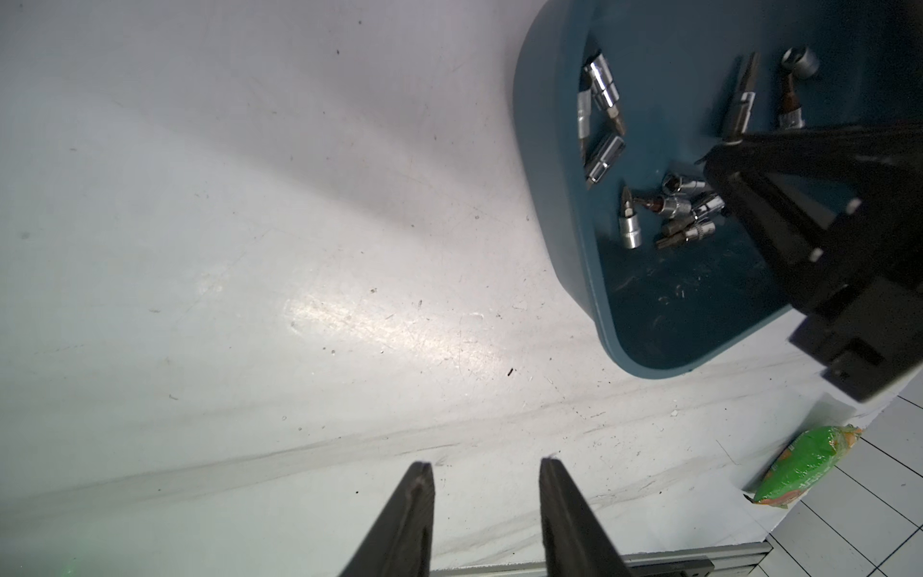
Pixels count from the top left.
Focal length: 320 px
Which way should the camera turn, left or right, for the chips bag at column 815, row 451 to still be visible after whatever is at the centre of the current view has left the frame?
right

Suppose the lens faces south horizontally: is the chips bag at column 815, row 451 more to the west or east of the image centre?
west

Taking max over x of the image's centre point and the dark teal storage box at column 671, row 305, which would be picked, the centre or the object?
the object

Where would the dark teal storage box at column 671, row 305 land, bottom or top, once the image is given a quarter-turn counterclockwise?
top

